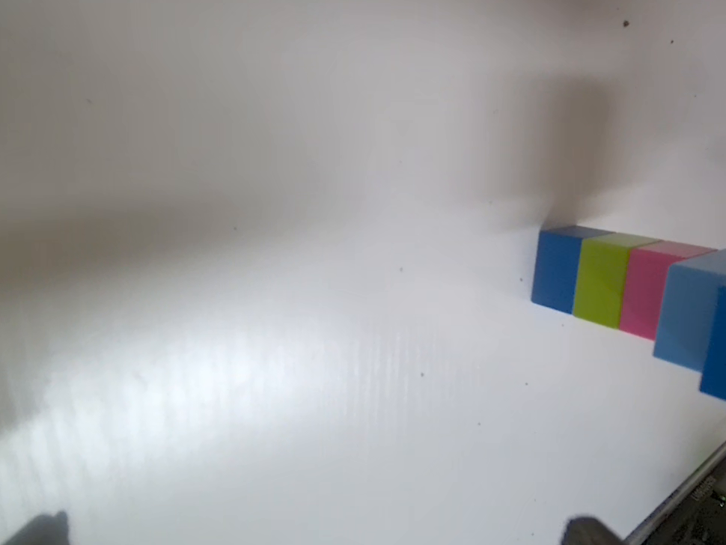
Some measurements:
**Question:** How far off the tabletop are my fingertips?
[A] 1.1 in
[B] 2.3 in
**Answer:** [B] 2.3 in

